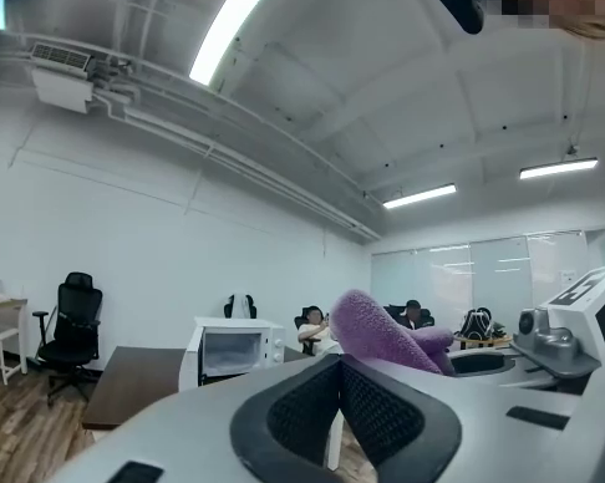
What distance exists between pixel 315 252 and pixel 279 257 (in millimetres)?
816

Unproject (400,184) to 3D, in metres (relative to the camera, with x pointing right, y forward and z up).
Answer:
(1.979, 3.527, 1.226)

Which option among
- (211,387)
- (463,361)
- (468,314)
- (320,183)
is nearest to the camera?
(211,387)

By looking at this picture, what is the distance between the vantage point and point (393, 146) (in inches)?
113.86

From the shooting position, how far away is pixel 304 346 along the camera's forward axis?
2027 millimetres

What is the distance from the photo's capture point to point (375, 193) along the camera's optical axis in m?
3.943

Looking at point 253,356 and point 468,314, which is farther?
point 468,314

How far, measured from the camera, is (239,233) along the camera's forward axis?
2.779m

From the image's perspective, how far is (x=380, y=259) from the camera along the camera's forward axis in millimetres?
4090

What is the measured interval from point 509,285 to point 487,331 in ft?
4.612

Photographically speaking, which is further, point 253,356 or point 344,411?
point 253,356

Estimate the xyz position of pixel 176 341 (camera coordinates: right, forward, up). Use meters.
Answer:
(-1.560, 1.917, -1.138)

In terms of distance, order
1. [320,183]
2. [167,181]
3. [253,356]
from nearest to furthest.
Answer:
[253,356]
[167,181]
[320,183]

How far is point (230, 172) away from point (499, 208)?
4.779 metres

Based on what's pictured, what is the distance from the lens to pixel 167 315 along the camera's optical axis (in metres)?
1.948

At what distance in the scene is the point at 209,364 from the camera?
803 mm

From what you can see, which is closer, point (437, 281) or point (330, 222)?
point (437, 281)

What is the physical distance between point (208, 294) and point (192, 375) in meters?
2.136

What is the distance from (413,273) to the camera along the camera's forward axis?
3.400 metres

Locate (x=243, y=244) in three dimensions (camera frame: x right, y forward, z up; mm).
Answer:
(-870, 2777, -38)

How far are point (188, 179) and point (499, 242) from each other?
16.741 ft

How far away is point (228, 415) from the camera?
0.162 feet

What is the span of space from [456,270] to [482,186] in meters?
1.874
